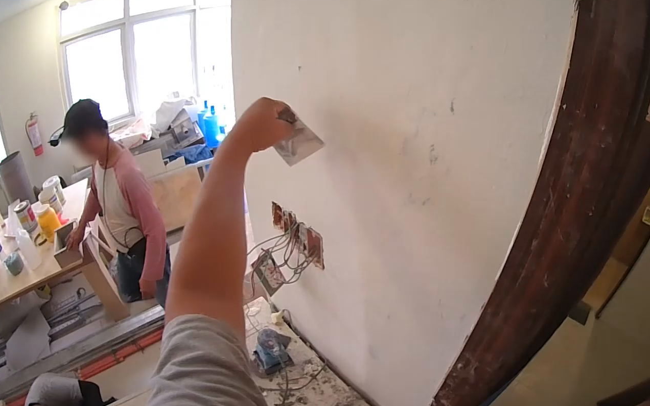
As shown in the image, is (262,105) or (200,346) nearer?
(200,346)

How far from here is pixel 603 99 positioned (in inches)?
7.10

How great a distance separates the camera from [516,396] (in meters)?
1.50

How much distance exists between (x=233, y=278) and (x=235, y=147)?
0.18 m

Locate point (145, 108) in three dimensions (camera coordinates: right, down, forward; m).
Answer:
(-1.961, -0.961, 2.843)

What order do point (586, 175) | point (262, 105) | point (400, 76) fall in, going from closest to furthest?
point (586, 175) → point (400, 76) → point (262, 105)

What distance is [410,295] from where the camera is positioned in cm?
52.9

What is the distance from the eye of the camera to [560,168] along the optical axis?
240 millimetres

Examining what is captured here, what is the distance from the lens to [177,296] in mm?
320

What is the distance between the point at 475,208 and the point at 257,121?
326 mm

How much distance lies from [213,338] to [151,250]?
1.24 metres

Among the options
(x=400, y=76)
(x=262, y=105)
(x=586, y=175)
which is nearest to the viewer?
(x=586, y=175)

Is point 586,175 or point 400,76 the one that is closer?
point 586,175

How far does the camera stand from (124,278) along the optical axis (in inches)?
57.04

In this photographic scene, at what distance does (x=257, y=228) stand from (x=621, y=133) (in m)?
0.96

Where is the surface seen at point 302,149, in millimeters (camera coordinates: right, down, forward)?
(-39, -91, 527)

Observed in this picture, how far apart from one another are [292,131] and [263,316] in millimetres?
885

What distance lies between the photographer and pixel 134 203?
1167 millimetres

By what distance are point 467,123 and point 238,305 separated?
1.160ft

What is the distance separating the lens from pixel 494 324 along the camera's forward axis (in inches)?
14.72

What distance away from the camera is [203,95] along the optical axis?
127.54 inches

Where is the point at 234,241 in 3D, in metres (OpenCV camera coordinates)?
(-0.120, 0.050, 0.397)
